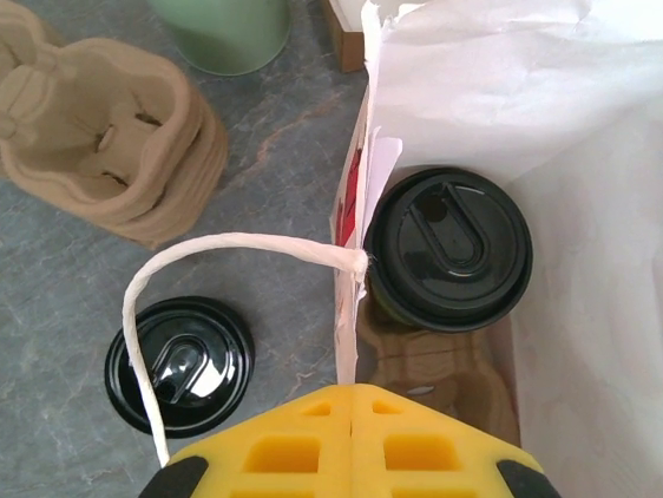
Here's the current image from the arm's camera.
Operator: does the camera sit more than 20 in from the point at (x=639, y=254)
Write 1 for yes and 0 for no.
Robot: 0
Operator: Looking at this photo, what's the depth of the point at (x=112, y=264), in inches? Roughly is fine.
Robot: About 15 in.
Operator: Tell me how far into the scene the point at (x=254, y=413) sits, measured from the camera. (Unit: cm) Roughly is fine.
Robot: Maybe 36 cm.
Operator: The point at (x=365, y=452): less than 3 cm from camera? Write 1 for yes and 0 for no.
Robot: 0
